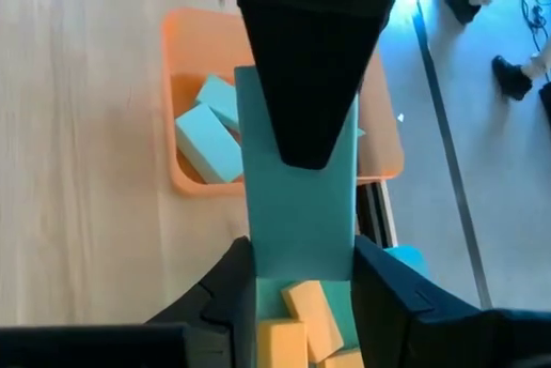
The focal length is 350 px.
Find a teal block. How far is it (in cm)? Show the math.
Position in the image: (300, 199)
Edge pixels: (245, 173), (355, 173)
Size in the image = 355 − 245 = 110 px
Real size ≈ 2.8 cm
Distance = focal length × real size ÷ size in the image = 350 × 2.8 ÷ 110 = 8.9 cm
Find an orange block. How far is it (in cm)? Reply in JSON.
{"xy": [303, 295], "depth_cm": 27.2}
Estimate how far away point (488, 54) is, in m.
2.055
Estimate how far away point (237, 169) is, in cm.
26.6
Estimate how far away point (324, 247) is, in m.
0.094
